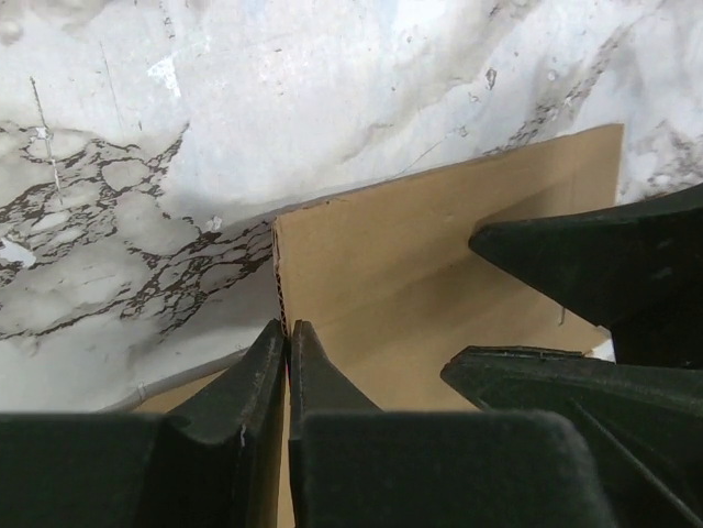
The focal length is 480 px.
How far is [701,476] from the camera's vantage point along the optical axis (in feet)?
0.453

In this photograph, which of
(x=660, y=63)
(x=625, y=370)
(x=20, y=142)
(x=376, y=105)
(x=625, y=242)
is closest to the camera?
(x=20, y=142)

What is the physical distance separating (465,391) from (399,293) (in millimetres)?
57

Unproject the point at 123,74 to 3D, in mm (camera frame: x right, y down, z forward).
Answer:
(-62, -51, 123)

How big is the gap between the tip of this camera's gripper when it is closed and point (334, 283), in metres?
0.038

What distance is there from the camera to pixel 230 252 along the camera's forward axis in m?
0.155

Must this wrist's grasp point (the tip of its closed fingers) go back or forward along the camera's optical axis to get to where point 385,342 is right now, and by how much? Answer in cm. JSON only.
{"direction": "forward", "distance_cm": 5.8}

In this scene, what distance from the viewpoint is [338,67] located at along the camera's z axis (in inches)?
6.35

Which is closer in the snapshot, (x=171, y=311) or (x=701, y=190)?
(x=171, y=311)

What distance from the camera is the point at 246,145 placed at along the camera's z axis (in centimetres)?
14.9

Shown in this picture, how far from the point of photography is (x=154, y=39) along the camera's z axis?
0.412 ft

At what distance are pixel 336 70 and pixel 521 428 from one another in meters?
0.148

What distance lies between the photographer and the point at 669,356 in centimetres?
19.4

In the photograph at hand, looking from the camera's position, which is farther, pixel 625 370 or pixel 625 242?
pixel 625 242

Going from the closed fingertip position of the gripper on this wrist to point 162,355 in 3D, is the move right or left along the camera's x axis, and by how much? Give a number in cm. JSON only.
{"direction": "left", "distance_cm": 4.2}

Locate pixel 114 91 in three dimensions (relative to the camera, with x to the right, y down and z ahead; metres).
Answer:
(-0.064, -0.046, 0.123)

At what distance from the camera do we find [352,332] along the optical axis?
0.631ft

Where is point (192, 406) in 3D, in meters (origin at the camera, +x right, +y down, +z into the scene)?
(-0.028, 0.025, 0.080)

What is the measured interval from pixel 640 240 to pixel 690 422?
0.088 meters

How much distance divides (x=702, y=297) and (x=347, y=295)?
13.9 cm

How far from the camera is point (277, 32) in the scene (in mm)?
146

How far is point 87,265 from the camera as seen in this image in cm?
13.0

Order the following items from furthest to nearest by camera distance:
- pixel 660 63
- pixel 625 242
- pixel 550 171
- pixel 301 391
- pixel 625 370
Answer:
pixel 660 63 → pixel 550 171 → pixel 625 242 → pixel 625 370 → pixel 301 391

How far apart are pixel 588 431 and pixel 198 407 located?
120 millimetres

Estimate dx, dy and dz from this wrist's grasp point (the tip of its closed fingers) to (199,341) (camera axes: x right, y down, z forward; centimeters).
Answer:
(-3.2, 0.6, 0.9)

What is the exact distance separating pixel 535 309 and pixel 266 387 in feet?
0.694

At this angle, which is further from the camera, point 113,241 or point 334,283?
point 334,283
